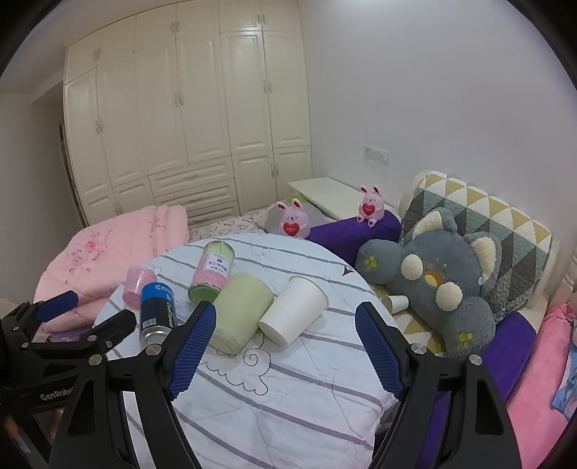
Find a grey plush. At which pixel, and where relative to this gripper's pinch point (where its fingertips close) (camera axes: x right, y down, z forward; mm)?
[436,278], offset (490, 64, 465)

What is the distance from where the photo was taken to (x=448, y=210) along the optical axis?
2.134 feet

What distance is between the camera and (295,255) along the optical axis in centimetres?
47.8

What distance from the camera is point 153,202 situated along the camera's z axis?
1.762 m

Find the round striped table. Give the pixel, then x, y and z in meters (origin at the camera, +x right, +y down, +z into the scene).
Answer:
(289, 397), at (0.005, 0.180, 0.223)

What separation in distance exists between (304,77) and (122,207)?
2.116m

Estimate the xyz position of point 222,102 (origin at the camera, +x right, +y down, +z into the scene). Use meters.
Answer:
(-0.541, -1.249, 1.577)

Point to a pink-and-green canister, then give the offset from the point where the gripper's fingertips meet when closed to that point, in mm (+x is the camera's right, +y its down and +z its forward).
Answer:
(213,271), offset (-121, 3, 228)

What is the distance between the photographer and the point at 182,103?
1.455 m

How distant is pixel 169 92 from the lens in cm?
135.4

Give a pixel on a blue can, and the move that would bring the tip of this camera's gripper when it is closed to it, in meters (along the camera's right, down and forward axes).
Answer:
[157,307], offset (-0.196, 0.055, 0.162)

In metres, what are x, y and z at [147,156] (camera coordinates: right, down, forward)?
(-1.200, -0.793, 1.560)

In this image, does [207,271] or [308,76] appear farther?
[308,76]

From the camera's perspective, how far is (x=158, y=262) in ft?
1.609

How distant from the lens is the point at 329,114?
1.581 meters

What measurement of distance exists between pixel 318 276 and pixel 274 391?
0.233m

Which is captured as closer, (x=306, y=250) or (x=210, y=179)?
(x=306, y=250)

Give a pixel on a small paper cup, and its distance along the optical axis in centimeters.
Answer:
(397, 302), 68.0 centimeters

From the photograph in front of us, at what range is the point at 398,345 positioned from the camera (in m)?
0.076

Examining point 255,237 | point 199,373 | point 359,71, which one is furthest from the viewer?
point 359,71

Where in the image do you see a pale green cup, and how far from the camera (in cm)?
(240, 312), 28.3 cm

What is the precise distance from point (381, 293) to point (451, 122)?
846 mm

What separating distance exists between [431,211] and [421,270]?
0.242 m
